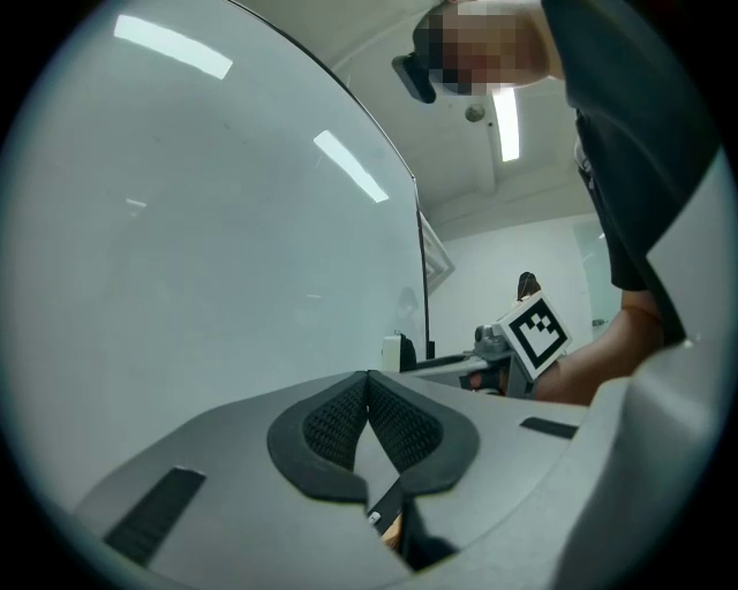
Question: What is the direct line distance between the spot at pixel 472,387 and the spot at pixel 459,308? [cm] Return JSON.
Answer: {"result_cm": 254}

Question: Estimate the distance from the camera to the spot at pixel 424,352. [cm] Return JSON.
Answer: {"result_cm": 46}

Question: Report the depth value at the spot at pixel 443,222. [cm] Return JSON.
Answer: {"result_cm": 273}

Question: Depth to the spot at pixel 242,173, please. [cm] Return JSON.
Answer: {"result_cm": 11}

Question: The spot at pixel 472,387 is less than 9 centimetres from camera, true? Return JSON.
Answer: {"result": false}

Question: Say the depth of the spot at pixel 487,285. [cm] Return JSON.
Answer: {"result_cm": 217}

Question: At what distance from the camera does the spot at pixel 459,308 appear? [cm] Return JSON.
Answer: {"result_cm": 237}

